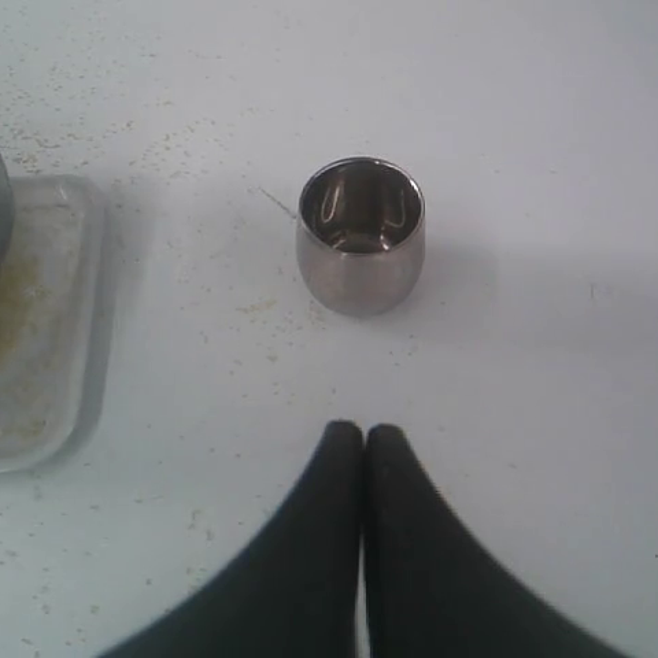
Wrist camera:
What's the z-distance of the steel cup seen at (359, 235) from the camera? 423 mm from the camera.
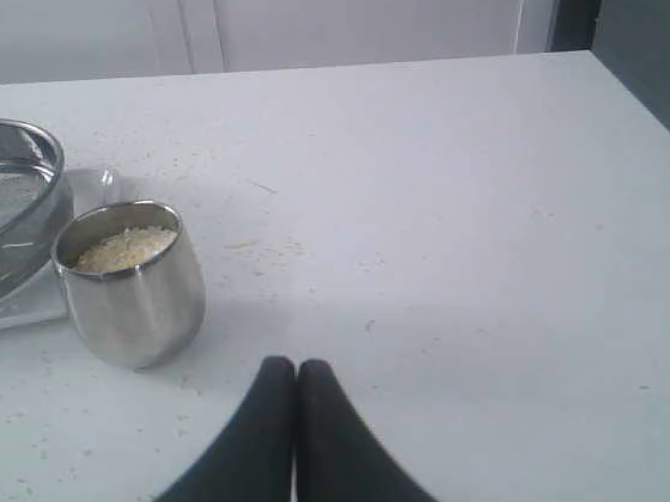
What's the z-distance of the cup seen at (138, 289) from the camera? 297 mm from the camera.
